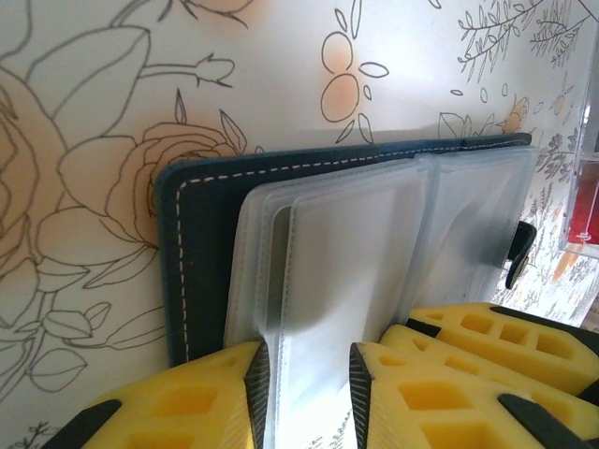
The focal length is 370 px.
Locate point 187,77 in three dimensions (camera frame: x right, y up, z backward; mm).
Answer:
(-20, 26, -64)

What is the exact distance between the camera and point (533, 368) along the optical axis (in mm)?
114

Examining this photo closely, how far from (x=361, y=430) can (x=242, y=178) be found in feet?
0.20

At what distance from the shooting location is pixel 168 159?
0.220 feet

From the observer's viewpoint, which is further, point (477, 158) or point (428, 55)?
point (477, 158)

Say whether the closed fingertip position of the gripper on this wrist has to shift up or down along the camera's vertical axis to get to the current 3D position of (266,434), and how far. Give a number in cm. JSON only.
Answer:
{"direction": "down", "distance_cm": 2.6}

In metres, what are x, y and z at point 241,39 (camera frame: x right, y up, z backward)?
(-0.011, 0.034, -0.067)

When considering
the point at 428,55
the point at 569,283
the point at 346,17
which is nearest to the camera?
the point at 346,17

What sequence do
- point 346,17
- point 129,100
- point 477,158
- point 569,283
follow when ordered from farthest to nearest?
point 569,283 > point 477,158 > point 346,17 > point 129,100

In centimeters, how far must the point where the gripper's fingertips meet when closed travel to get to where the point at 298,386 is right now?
1.7

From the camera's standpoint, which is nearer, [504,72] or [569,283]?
[504,72]

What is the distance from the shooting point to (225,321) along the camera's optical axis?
8.3cm

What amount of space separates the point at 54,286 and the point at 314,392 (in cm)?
8.0

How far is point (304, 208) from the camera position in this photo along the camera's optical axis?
0.08 meters

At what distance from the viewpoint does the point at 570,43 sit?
0.522 ft

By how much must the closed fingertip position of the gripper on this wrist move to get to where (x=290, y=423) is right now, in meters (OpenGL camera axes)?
(-0.006, -0.027, -0.018)

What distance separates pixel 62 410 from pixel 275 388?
0.05 meters

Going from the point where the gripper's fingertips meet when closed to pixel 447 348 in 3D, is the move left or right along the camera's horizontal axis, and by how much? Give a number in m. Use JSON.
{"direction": "right", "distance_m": 0.046}

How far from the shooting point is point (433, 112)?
114mm

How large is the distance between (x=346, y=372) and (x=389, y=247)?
0.05 meters

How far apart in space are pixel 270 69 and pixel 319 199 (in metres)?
0.03

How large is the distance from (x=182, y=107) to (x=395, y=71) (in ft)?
0.19

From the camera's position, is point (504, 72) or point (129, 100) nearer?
point (129, 100)

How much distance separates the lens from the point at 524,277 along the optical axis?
260 millimetres

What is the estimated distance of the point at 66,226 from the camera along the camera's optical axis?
60 mm

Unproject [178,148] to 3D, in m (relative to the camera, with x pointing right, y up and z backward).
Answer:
(-0.023, 0.014, -0.067)

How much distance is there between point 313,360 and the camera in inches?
4.14
